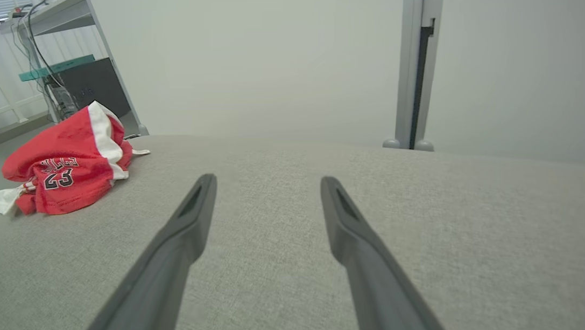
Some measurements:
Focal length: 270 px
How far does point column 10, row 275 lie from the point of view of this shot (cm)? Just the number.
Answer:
24.8
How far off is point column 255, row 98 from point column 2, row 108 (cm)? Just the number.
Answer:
276.3
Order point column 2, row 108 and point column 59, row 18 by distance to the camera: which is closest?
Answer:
point column 59, row 18
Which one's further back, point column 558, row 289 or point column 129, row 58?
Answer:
point column 129, row 58
